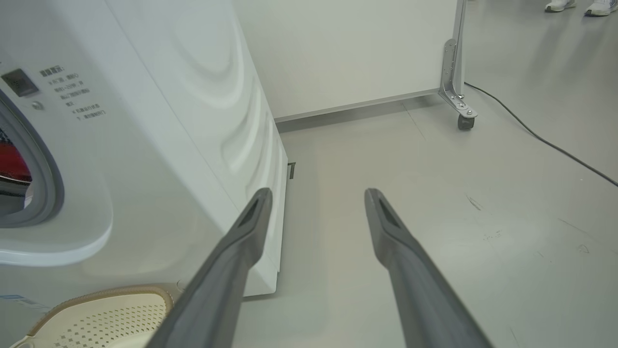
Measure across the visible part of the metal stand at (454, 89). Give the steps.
True span ≈ 25.3 cm
Edge pixels: (444, 54), (465, 129)
Span in the image = sqrt((465 - 444)^2 + (129 - 54)^2) = 78 px
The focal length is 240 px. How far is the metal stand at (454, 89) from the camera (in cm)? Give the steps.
Distance = focal length * true span / span in the image = 240 * 25.3 / 78 = 77.8 cm
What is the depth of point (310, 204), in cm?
65.4
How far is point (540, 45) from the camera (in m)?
1.047
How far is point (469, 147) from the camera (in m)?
0.668
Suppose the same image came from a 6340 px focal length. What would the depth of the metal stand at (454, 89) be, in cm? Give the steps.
Distance = focal length * true span / span in the image = 6340 * 25.3 / 78 = 2056.4 cm
